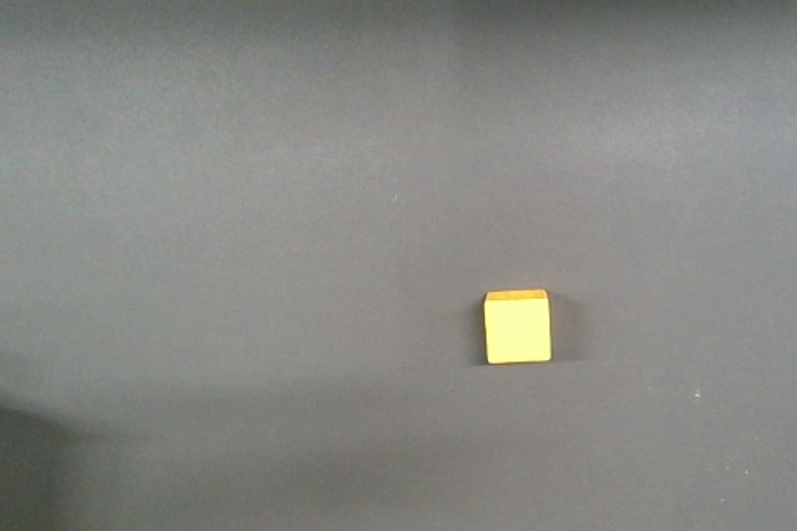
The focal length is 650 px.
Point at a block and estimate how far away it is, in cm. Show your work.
Pixel: (517, 327)
Edges: (482, 326), (552, 326)
Span in pixels = 552 - 482 = 70 px
Actual span ≈ 5.4 cm
Distance = focal length · actual span / span in pixels = 650 · 5.4 / 70 = 50.1 cm
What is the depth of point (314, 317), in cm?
56.3
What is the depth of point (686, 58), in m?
0.502
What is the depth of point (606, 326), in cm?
55.2
